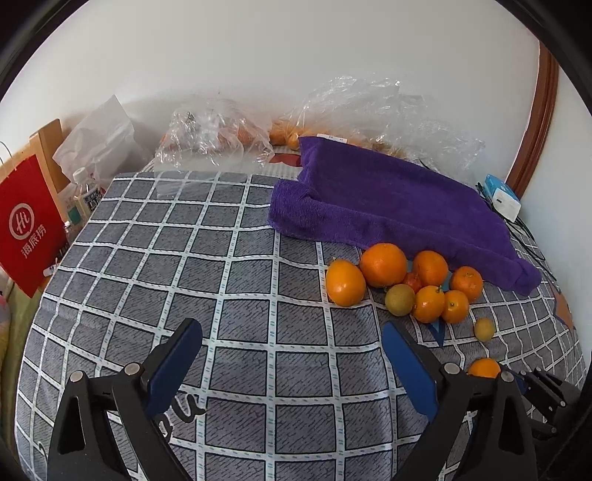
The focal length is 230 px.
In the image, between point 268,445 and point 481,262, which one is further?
point 481,262

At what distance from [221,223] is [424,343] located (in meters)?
0.225

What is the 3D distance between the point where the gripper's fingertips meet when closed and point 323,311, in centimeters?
4.9

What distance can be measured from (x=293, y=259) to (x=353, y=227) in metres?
0.064

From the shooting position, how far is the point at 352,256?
0.708ft

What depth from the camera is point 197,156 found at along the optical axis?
0.282m

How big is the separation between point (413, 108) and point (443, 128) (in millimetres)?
79

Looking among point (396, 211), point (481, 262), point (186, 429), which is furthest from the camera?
point (396, 211)

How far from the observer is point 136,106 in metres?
0.376

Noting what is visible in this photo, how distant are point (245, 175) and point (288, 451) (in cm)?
29.6

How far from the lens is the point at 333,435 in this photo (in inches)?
4.21

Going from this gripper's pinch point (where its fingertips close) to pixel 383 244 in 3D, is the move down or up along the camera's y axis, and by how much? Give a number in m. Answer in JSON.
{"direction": "up", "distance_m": 0.046}

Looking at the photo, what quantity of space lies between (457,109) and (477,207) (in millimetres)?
280

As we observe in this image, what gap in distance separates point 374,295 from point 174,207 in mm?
234

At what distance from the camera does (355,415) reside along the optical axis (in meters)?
0.117

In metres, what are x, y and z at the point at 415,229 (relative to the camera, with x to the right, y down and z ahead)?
(0.123, -0.027, 0.204)

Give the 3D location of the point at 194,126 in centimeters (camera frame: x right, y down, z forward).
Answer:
(-15.1, -20.3, 28.8)

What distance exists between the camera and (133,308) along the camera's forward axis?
148mm

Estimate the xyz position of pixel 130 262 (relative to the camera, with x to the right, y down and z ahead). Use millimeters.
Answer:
(-155, 5, 178)

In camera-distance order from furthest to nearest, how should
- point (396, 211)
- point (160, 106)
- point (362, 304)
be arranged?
1. point (160, 106)
2. point (396, 211)
3. point (362, 304)

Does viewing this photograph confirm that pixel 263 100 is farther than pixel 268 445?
Yes

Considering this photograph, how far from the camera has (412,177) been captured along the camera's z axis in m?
0.344

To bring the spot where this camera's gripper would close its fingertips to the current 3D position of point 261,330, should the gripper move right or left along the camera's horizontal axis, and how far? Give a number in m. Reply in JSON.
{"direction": "left", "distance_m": 0.022}

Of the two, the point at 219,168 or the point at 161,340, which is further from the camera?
the point at 219,168

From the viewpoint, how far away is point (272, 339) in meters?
0.152

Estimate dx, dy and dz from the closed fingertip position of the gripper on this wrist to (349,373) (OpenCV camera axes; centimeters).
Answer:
(4.0, 4.6, 0.9)

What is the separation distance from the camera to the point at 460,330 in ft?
0.553
